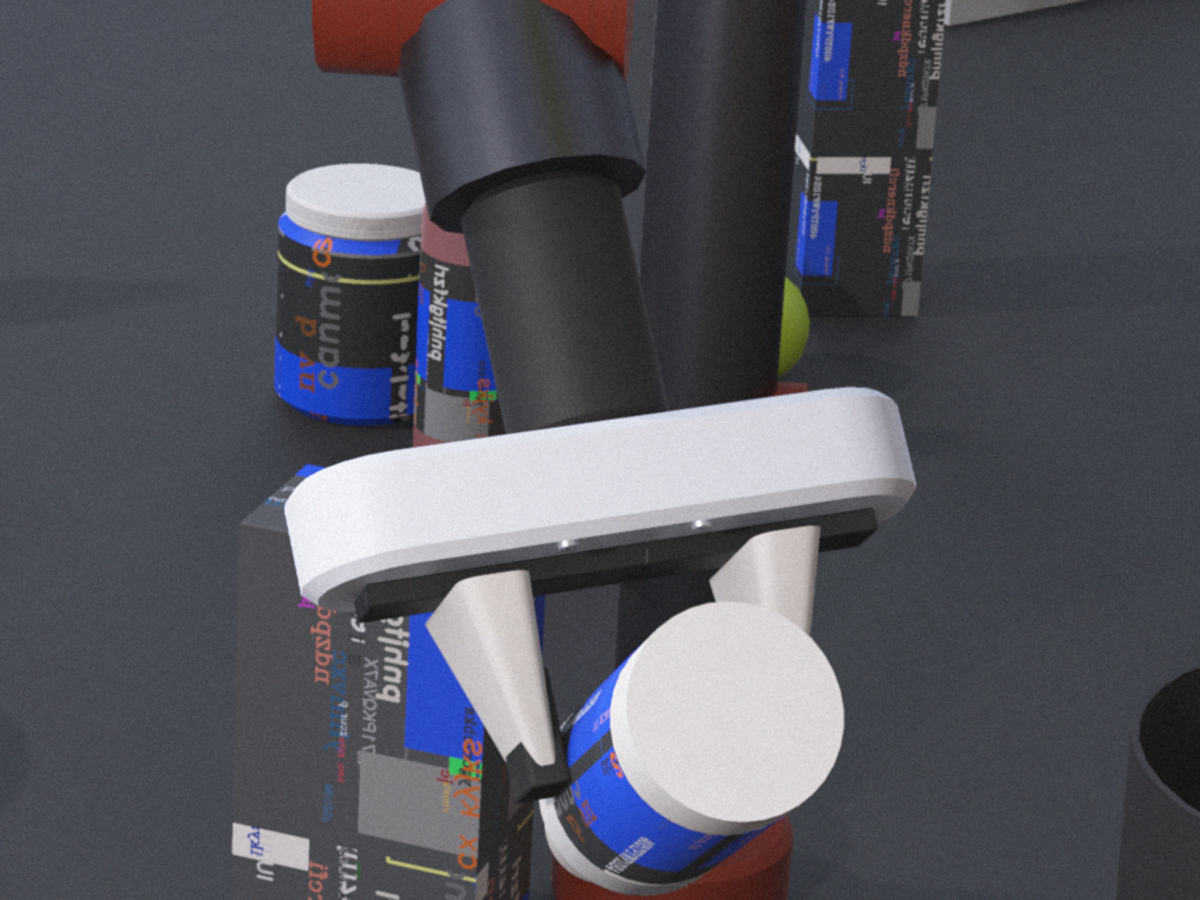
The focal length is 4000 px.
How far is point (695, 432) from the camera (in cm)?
96.7
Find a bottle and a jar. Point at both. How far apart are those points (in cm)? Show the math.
Bottle: pixel (693, 749), depth ≈ 90.1 cm
Jar: pixel (349, 293), depth ≈ 200.2 cm
Difference in the image plane ≈ 20.7 cm
Depth difference = 200.2 - 90.1 = 110.1 cm
Distance = √(difference in the image plane² + depth difference²) = √(20.7² + 110.1²) = 112.0 cm
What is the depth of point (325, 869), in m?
1.523
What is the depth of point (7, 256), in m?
2.238
